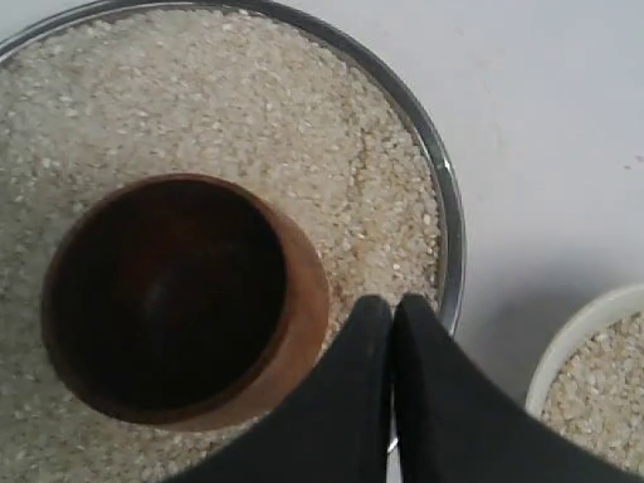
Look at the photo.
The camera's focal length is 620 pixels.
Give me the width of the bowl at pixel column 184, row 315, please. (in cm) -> 9.1 cm
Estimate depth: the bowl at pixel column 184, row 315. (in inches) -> 9.1 in
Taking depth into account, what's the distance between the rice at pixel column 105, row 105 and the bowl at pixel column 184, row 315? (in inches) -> 3.8 in
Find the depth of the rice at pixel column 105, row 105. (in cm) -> 25.8 cm
